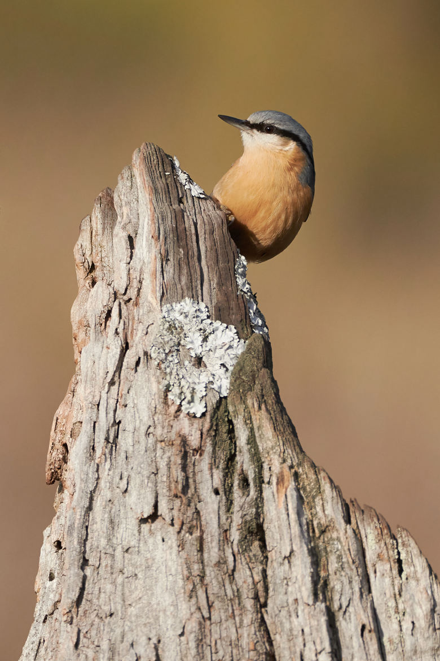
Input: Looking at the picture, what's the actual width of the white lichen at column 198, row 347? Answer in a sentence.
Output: The width of the white lichen at column 198, row 347 is 4.4 cm.
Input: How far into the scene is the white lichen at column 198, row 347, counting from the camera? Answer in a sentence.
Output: From the viewpoint of this photo, the white lichen at column 198, row 347 is 36.5 cm away.
